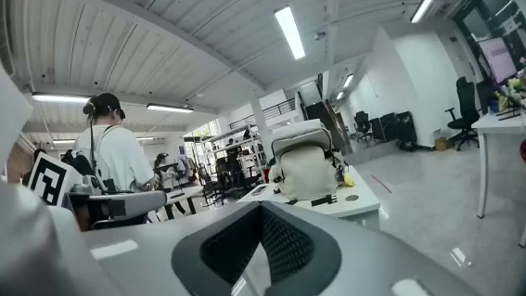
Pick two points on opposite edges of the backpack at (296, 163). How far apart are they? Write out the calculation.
Actual size ≈ 36.2 cm
Opposite edges: (270, 172), (334, 152)
Apparent size = √((334 - 270)² + (172 - 152)²) = 67 px
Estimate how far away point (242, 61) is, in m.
2.647
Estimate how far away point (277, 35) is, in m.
2.164
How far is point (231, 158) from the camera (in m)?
3.548
